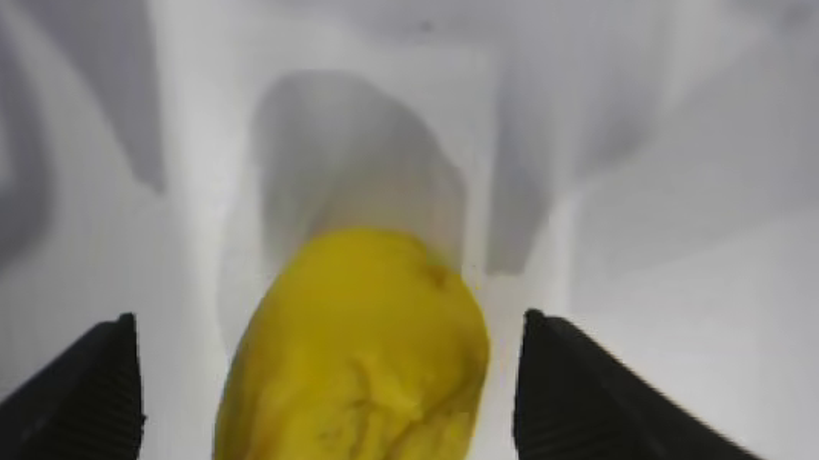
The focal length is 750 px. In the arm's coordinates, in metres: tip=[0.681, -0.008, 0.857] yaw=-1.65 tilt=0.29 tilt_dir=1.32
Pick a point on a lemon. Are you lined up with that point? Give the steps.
Lemon: at (351, 408)
Spot straight below the gripper: (324, 370)
Offset right in the image ≈ 0.006 m
Offset up in the image ≈ -0.002 m
Image right, in the arm's axes = (cos(yaw), sin(yaw)) = (cos(-1.65), sin(-1.65)) = (-0.079, -0.997)
Image up, in the arm's axes = (-sin(yaw), cos(yaw)) = (0.997, -0.079)
Move = offset right × image right + offset up × image up = 0.006 × (-0.079, -0.997) + (-0.002) × (0.997, -0.079) = (-0.002, -0.006) m
Target = tip + move = (0.681, -0.008) + (-0.002, -0.006) = (0.679, -0.014) m
Length of the move = √((-0.002)² + (-0.006)²) = 0.006 m
Lined up (within 0.02 m)? 0.006 < 0.02, so yes
